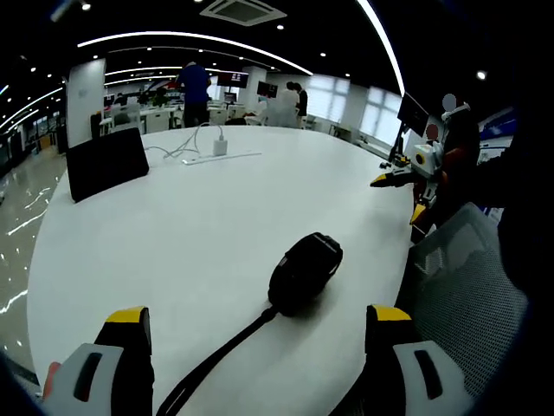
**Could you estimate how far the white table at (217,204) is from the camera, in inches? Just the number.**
13.7

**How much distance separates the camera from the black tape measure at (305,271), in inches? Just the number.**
6.5

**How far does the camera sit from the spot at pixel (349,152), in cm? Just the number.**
114.0

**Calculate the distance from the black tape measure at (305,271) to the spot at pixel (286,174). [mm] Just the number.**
405

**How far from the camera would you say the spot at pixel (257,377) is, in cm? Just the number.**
12.9

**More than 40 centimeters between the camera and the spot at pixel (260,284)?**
No.

